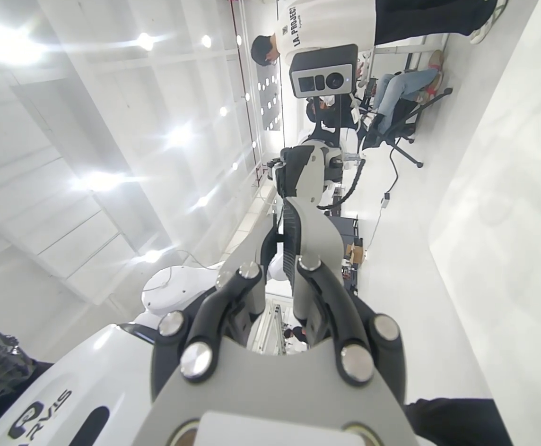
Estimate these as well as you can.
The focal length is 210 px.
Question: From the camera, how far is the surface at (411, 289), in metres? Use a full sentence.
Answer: The distance between the lens and the surface at (411, 289) is 2.219 metres.

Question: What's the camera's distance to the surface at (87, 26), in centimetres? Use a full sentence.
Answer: From where the picture was taken, the surface at (87, 26) is about 275.5 centimetres away.

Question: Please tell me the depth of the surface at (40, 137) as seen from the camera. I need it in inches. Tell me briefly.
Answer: The surface at (40, 137) sits 104.0 inches from the camera.

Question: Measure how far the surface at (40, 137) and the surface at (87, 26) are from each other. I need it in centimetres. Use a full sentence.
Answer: The direct distance between the surface at (40, 137) and the surface at (87, 26) works out to 161.7 centimetres.

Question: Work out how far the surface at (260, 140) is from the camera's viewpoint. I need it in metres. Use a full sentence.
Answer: The camera is separated from the surface at (260, 140) by 7.900 metres.

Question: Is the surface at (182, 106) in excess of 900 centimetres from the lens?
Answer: No.

